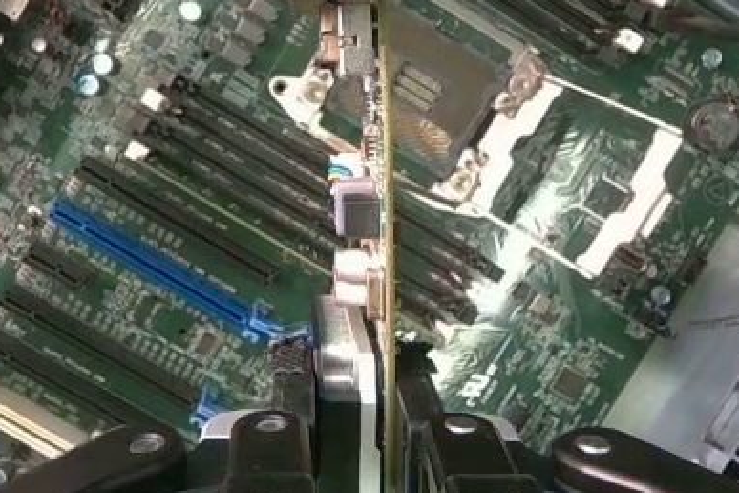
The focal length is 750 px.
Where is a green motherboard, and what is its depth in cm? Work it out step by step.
Pixel: (128, 234)
Edge pixels: (2, 35), (628, 375)
Size in the image = sqrt((628 - 2)**2 + (375 - 35)**2) = 712 px
Actual size ~ 29.3 cm
Distance = focal length * actual size / size in the image = 750 * 29.3 / 712 = 30.9 cm
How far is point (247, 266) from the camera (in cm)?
30.1
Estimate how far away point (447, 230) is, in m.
0.308
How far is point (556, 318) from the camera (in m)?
0.313
